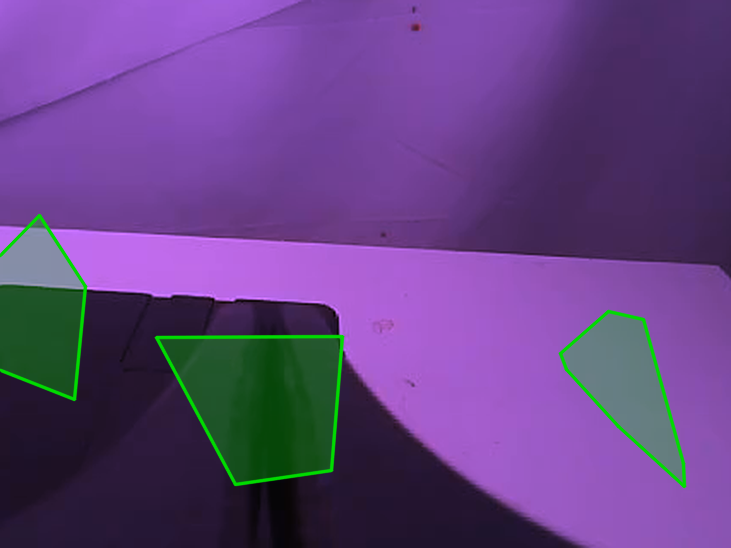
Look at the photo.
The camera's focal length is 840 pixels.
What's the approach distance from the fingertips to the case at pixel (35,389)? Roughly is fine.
253 mm
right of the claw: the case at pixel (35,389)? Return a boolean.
False
